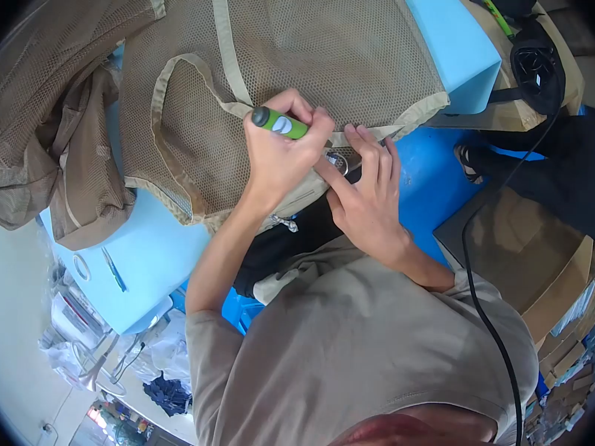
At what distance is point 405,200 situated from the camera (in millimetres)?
1021

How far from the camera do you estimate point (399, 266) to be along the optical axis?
0.297 meters

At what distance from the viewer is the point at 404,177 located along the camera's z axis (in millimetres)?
974

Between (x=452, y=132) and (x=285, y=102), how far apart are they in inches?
43.26

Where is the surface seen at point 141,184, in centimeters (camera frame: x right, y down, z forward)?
(-24.7, -6.2, 29.6)

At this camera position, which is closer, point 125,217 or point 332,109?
point 332,109

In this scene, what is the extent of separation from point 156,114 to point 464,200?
51.25 inches

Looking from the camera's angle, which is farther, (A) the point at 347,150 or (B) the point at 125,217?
(B) the point at 125,217

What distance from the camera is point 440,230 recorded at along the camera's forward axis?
1.006 m

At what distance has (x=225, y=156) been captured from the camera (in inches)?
11.51

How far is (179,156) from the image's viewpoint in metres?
0.291

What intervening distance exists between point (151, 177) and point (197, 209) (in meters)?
0.110

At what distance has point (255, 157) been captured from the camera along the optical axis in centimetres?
22.8

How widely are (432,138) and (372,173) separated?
0.954 meters

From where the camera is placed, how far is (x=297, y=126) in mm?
214

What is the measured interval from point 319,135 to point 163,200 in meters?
0.255

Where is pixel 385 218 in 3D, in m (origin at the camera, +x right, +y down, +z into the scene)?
(0.113, -0.005, 0.279)

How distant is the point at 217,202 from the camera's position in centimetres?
31.4

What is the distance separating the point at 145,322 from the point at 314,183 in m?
0.905

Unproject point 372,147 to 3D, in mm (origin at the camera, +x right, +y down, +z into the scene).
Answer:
(82, -84, 234)
